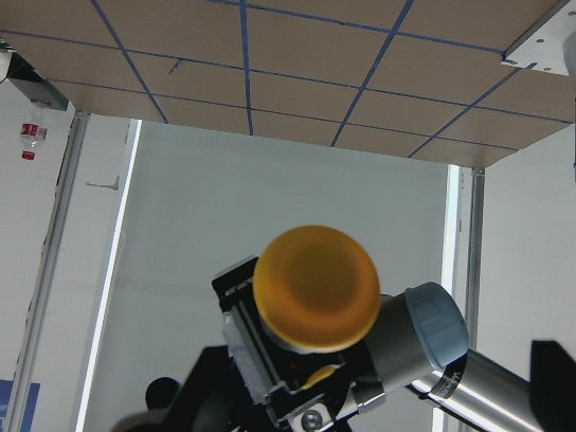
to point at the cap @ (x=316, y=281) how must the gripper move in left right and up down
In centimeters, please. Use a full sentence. Aligning the claw with the cap @ (x=316, y=281) in the end effector's frame takes 1.9 cm left and 2.9 cm up.
